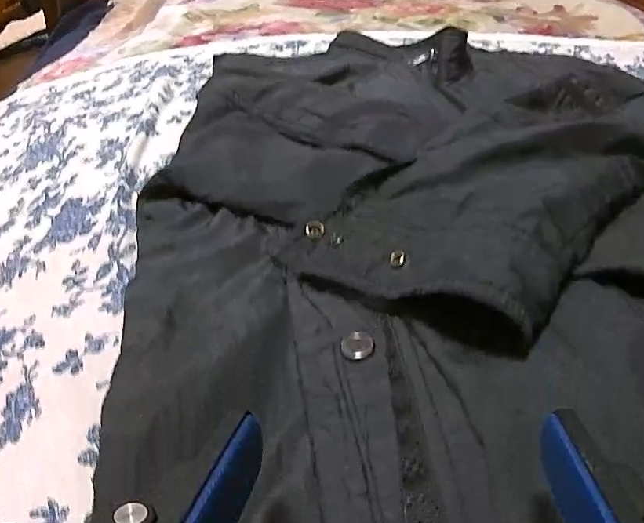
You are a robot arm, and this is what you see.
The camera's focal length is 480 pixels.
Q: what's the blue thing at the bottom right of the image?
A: It's one of the gripper's fingers.
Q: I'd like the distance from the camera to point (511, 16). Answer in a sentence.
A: It's roughly 0.810 m from the lens.
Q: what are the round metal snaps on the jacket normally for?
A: Fastening the garment closed.
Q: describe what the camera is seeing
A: A black jacket with metal snaps lies on a white sheet with a blue floral print, one sleeve folded across its front, with two blue gripper tips at the bottom.
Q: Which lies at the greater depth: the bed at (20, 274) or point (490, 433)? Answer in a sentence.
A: The bed at (20, 274) is more distant.
